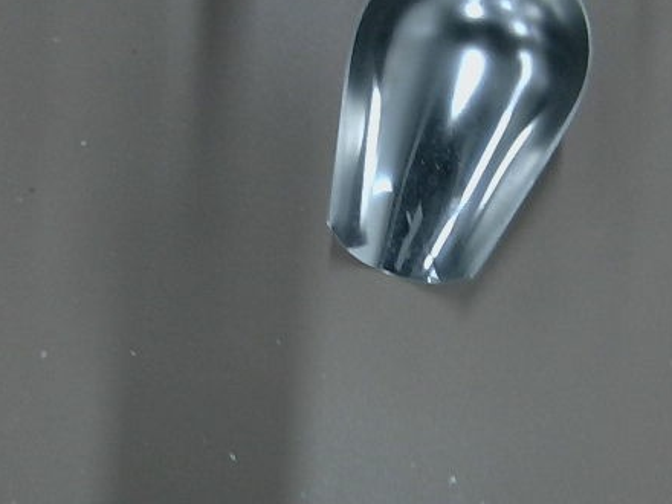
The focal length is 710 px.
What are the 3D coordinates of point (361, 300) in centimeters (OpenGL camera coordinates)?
(1.1, -2.1, -31.5)

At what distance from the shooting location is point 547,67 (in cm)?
29.0

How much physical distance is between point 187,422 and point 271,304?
67 mm

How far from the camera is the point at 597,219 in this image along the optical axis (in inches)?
11.97

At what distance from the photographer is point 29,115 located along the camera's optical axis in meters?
0.324

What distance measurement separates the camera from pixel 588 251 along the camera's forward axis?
305mm

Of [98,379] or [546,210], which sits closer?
[546,210]

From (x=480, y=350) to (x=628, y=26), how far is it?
0.503ft

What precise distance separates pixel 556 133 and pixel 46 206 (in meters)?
0.231

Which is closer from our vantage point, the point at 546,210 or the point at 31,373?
the point at 546,210

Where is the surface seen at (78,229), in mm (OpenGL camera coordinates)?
(-118, 10, -325)

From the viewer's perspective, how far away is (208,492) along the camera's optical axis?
12.82 inches

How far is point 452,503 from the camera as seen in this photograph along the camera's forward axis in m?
0.316

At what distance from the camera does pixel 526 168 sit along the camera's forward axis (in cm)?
30.0

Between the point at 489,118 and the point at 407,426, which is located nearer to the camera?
the point at 489,118

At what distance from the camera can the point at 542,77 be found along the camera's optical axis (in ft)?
0.954

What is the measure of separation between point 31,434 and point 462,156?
0.769 feet

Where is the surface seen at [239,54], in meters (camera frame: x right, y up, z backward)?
(-0.043, 0.089, -0.315)

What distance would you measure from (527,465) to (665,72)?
0.590 ft

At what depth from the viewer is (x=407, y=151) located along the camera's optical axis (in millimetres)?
299

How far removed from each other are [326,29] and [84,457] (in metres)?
0.224
